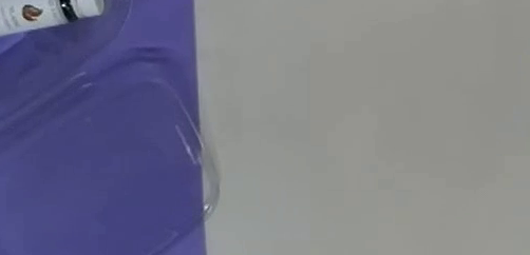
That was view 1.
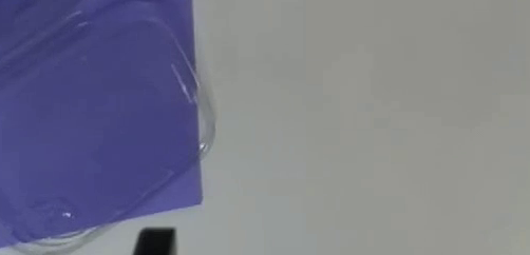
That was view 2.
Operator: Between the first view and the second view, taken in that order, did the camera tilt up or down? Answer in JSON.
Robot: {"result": "down"}
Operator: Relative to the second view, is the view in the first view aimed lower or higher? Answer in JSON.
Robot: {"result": "higher"}
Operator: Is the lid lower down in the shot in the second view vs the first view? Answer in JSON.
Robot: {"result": "no"}
